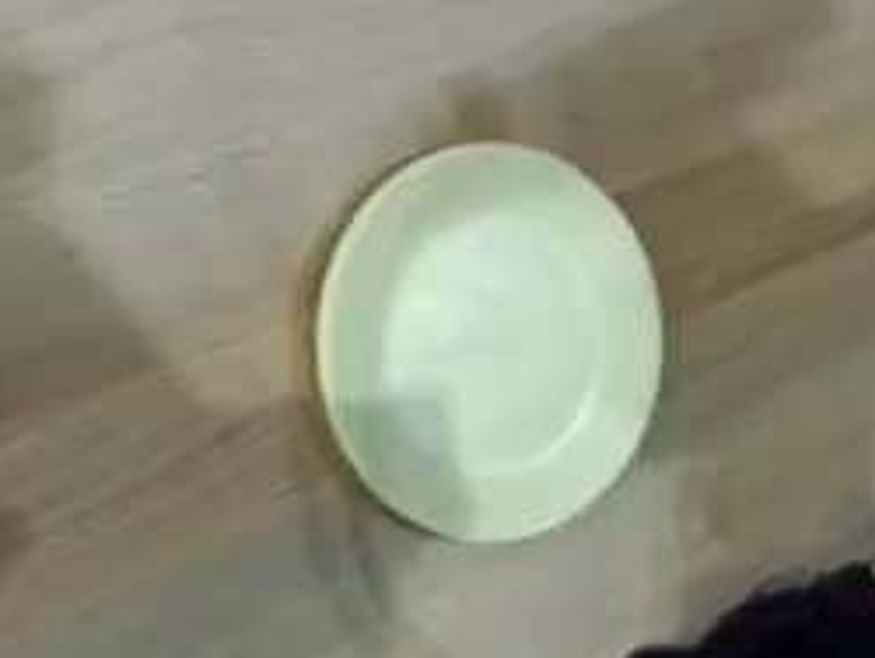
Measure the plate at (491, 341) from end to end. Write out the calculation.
Real span ~ 11.6 cm
Edge pixels: (486, 141), (486, 544)
Apparent span = 544 - 141 = 403 px
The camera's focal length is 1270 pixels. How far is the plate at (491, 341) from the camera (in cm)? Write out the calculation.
Depth = focal length * real span / apparent span = 1270 * 11.6 / 403 = 36.6 cm
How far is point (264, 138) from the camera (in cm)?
33.0
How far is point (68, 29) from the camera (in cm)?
30.1
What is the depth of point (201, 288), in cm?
32.6
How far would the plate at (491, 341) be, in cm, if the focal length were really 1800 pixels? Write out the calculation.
Depth = focal length * real span / apparent span = 1800 * 11.6 / 403 = 51.8 cm
